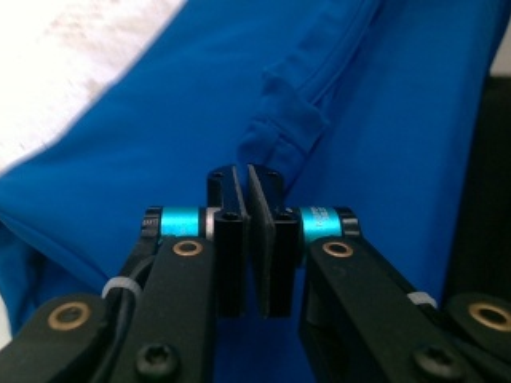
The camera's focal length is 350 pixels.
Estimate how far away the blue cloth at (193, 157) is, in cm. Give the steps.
Real size ≈ 20.0 cm
Opposite edges: (1, 174), (469, 135)
Size in pixels = sqrt((469 - 1)^2 + (174 - 135)^2) = 470 px
Depth = focal length * real size / size in pixels = 350 * 20.0 / 470 = 14.9 cm
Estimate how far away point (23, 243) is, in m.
0.135
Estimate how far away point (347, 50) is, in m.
0.160
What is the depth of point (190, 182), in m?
0.143
